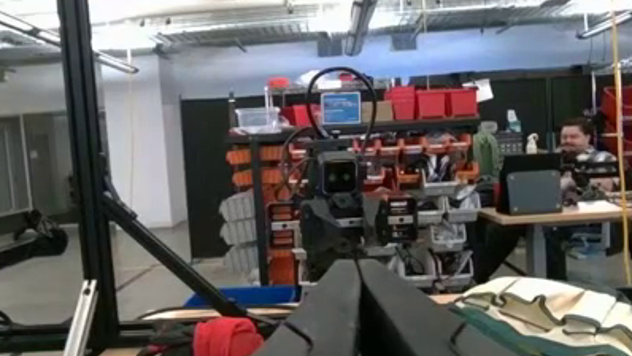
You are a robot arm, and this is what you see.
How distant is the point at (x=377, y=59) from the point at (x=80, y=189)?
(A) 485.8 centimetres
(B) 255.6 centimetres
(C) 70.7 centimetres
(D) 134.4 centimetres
A
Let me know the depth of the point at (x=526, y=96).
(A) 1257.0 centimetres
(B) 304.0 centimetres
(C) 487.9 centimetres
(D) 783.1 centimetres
C
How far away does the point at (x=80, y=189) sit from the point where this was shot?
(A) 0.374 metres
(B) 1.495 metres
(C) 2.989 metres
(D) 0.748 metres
D
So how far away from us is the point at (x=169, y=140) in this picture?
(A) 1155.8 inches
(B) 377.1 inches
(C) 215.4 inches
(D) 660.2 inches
C
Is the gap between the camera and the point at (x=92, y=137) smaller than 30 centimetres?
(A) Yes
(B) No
B
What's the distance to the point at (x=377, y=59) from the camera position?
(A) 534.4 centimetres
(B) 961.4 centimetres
A
